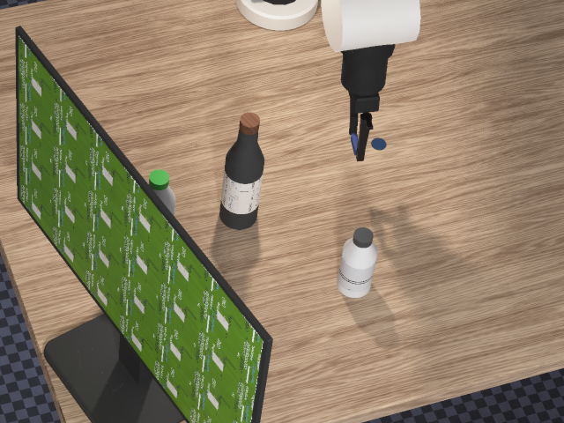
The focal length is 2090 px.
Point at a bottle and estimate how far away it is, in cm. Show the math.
Location: (242, 176)
Endpoints: (225, 168), (262, 173)
Size in the image = √((262 − 225)² + (173 − 168)²) = 37 px
True size ≈ 5.8 cm
Distance = focal length × true size / size in the image = 2090 × 5.8 / 37 = 327.6 cm
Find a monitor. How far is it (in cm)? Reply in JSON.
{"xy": [131, 271], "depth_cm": 288.2}
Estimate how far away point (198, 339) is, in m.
2.776
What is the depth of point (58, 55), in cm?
348.4
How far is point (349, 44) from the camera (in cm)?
300.5
